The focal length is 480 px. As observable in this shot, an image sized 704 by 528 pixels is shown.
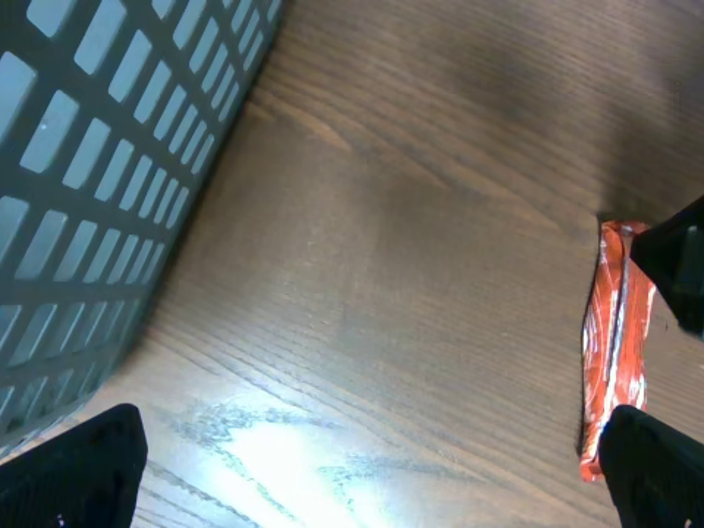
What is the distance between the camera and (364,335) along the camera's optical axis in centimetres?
33.1

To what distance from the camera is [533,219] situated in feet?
1.104

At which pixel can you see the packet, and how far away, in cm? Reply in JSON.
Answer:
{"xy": [618, 352], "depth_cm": 32.6}

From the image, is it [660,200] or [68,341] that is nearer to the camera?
[68,341]

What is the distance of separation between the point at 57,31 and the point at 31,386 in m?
0.149

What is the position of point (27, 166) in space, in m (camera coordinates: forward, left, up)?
(0.148, 0.099, 0.030)

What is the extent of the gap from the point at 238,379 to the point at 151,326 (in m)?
0.070

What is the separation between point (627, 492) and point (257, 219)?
291 mm

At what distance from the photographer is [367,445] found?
324 mm

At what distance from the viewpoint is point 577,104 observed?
34.4 centimetres

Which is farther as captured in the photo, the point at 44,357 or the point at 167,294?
the point at 167,294

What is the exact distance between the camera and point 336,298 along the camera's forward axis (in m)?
0.334

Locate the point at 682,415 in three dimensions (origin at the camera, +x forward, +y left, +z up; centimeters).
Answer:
(32.1, -23.2, -10.6)

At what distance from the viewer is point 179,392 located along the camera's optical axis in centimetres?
32.9

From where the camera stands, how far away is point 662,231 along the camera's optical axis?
240mm

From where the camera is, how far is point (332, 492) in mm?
321

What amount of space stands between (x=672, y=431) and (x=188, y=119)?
0.791ft

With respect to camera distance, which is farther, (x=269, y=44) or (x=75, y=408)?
(x=269, y=44)
